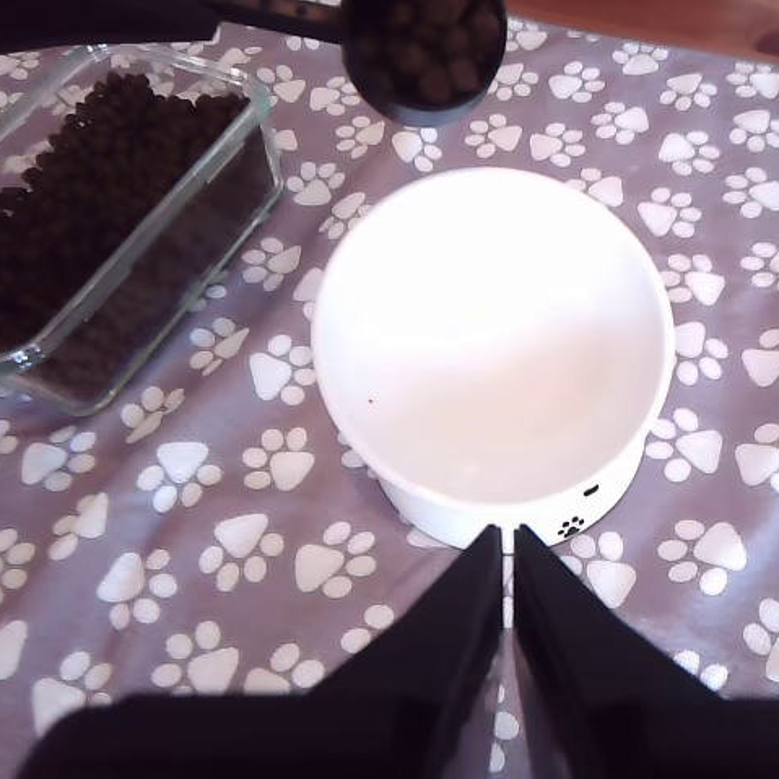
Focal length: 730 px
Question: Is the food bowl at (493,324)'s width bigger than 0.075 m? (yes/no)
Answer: Yes.

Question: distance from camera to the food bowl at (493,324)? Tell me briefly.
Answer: Close to 0.305 m.

